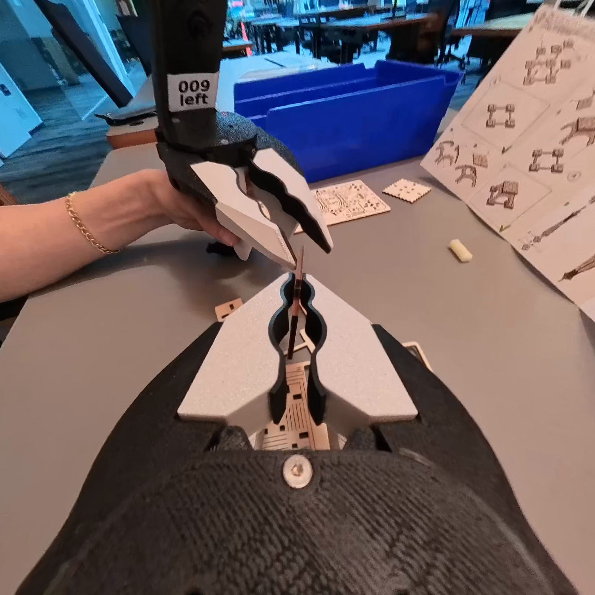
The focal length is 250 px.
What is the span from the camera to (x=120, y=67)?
14.578ft

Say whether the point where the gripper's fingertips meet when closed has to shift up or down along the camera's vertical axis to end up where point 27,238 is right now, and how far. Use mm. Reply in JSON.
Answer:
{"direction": "up", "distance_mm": 42}

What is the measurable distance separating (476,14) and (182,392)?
5651 millimetres

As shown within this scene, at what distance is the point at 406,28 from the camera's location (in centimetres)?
249.7

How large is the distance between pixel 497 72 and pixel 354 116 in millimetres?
159

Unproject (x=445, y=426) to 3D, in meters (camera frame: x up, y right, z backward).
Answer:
(-0.032, 0.036, -0.062)

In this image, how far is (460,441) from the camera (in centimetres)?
5.8

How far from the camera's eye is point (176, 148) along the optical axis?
0.594ft

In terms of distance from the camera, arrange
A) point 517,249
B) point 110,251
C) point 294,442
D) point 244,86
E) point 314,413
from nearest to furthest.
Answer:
point 314,413
point 294,442
point 517,249
point 110,251
point 244,86

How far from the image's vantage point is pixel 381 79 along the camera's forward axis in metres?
0.469

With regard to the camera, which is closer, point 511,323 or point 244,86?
point 511,323

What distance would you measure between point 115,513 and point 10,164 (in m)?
4.628

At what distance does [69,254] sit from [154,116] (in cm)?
60.2

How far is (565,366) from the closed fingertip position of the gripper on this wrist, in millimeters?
196

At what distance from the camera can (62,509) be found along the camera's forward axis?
0.469 ft

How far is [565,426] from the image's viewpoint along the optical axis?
0.149m

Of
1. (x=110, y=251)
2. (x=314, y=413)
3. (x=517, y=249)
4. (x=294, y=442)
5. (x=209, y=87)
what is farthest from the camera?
(x=110, y=251)

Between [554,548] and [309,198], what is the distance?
22.9 cm

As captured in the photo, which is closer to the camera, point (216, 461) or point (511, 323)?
point (216, 461)

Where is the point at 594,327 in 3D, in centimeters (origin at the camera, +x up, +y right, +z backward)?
(-2.3, 22.5, -19.0)

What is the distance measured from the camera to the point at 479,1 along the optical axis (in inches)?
132.41

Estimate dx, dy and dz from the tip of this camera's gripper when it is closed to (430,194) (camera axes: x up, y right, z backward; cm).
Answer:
(12.3, 17.8, -18.1)

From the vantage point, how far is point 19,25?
3315 mm

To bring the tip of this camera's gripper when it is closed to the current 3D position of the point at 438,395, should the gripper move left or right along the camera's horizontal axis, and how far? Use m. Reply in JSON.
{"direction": "right", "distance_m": 0.039}

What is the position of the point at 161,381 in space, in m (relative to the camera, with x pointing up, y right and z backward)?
(-0.024, -0.039, -0.072)

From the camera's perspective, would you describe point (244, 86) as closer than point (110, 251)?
No

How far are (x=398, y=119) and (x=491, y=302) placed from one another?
292 mm
